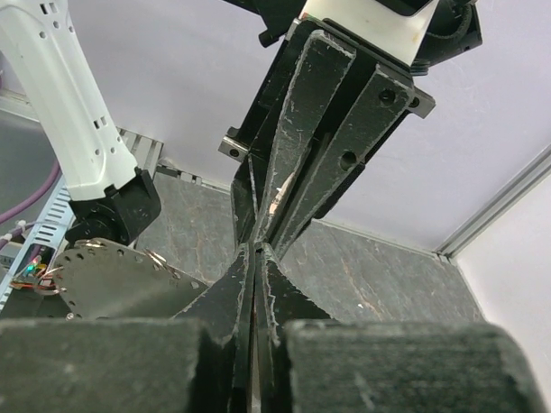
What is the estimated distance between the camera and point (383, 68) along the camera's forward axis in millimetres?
173

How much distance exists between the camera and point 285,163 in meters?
0.182

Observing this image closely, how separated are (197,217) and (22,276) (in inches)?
10.78

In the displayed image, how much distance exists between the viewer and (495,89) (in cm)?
70.5

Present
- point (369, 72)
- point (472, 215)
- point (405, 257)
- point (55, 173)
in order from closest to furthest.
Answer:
point (369, 72) < point (55, 173) < point (405, 257) < point (472, 215)

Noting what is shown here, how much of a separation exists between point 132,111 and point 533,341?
33.67 inches

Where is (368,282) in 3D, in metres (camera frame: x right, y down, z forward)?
(0.170, 0.140, 0.723)

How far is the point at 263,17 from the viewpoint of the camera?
24.4 centimetres

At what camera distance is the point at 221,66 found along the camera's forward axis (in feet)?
2.122

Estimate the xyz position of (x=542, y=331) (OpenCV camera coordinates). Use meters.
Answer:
(0.493, 0.231, 0.735)

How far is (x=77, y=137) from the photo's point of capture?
357 mm

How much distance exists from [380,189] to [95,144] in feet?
2.047

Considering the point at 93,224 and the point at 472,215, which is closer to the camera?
the point at 93,224

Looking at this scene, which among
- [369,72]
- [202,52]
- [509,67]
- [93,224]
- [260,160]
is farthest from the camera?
[509,67]

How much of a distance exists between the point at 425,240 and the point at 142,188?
75.2cm

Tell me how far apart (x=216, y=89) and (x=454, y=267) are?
663 millimetres

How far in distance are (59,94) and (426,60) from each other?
301mm

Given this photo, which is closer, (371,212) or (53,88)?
(53,88)

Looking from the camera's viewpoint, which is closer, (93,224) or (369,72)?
(369,72)

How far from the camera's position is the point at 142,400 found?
29 mm

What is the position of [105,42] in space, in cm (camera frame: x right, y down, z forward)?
(-27.1, -26.2, 61.0)

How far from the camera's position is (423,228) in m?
0.935

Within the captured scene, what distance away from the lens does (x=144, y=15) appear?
587mm
